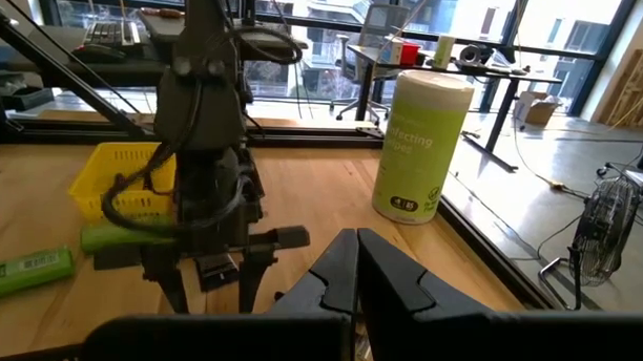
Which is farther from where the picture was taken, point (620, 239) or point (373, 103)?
point (373, 103)

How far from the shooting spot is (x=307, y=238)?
0.331 m

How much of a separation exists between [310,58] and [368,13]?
2.584 ft

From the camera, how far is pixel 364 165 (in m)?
0.693

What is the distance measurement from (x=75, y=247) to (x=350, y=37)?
10.974 ft

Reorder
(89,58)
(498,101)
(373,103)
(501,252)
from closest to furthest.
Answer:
(501,252), (89,58), (373,103), (498,101)

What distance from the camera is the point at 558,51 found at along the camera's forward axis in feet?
13.139

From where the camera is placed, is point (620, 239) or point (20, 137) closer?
point (20, 137)

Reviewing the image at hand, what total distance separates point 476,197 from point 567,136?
242.5 cm

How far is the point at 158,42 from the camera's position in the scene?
0.965 m

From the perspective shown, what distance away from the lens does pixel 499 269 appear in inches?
17.30

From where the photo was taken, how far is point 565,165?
10.234ft

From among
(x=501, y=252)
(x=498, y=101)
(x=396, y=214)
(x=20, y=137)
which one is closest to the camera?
(x=501, y=252)

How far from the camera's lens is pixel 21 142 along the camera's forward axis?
0.605 meters

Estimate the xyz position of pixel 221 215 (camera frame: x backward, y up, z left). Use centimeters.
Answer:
(-26.1, -2.7, 7.7)

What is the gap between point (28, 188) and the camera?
1.608 ft

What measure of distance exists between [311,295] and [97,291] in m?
0.378

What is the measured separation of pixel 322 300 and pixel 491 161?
3.370 meters

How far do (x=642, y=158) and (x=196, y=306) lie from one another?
12.562 ft

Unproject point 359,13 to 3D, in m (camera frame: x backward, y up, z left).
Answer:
(-3.351, 1.660, -0.380)

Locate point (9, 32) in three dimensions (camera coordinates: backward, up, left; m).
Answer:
(-0.526, 0.227, 0.477)

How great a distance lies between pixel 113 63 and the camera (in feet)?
2.979
